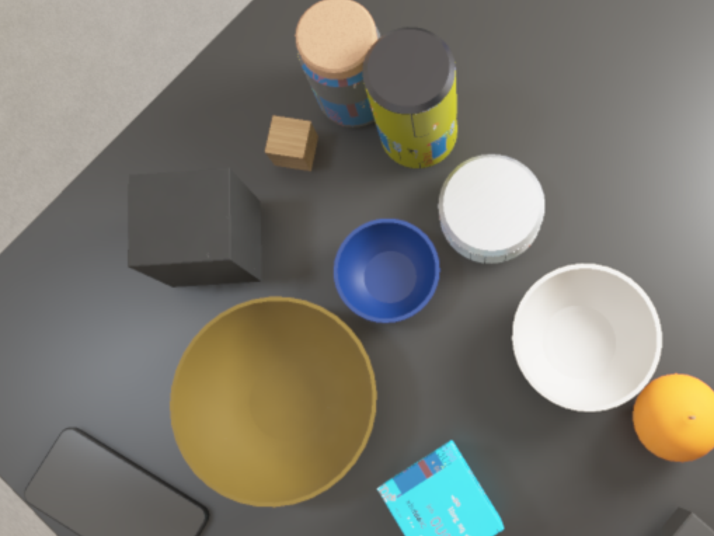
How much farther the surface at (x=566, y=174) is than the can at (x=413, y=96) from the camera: 97 mm.
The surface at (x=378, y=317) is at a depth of 591 mm.
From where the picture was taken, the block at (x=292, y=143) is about 623 mm away.
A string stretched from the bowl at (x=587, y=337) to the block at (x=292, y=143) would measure 288 mm.
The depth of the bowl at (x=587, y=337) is 584 mm.
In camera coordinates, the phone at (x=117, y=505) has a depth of 607 mm.
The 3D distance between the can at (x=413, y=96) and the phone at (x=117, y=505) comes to 393 mm.
